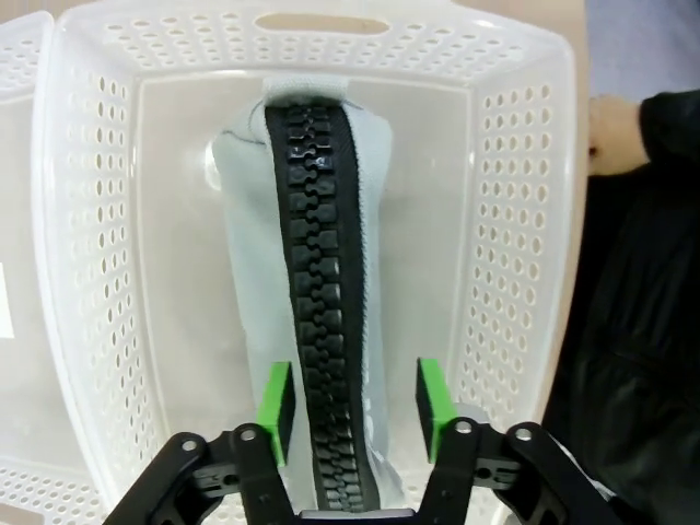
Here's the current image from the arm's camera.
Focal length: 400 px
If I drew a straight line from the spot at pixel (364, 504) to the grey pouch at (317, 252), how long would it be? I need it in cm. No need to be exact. about 10 centimeters
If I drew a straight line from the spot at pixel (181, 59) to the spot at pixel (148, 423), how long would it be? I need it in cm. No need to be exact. about 20 centimeters
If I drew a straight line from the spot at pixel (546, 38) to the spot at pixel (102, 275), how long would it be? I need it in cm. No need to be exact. about 22 centimeters
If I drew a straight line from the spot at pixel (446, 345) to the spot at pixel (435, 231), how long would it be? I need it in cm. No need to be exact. about 7 centimeters
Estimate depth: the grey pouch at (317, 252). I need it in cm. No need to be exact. about 12 centimeters
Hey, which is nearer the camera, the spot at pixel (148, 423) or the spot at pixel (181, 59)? the spot at pixel (181, 59)
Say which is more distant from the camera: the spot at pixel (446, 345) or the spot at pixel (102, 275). the spot at pixel (446, 345)
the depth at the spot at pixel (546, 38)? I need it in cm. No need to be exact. about 13 centimeters
